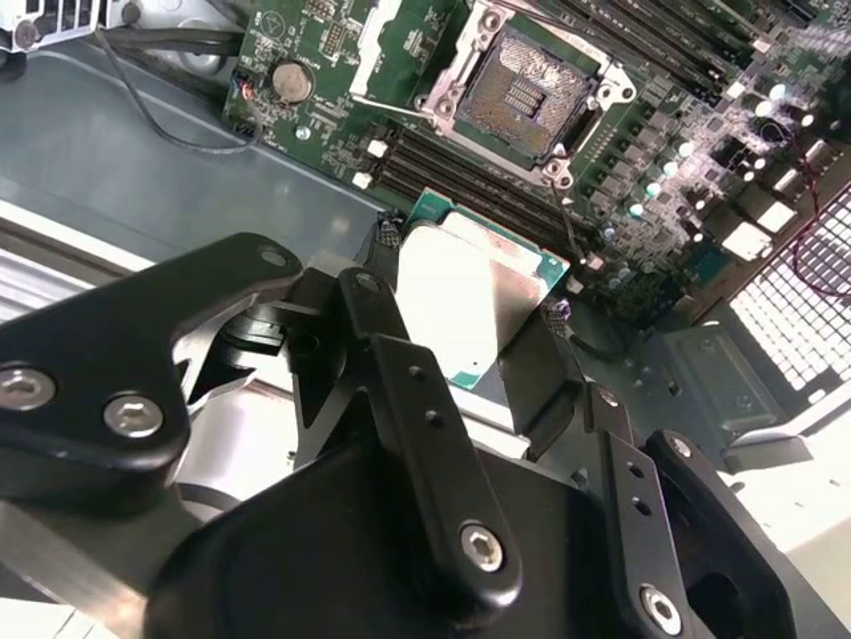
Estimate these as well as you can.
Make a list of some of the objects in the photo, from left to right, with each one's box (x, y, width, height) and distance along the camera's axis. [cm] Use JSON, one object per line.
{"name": "black cable", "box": [102, 28, 141, 19], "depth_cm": 26.8}
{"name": "green motherboard", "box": [225, 0, 626, 325], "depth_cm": 29.2}
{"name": "black cable", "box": [569, 334, 60, 28], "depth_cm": 31.4}
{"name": "red wire", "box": [792, 153, 59, 147], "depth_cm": 27.8}

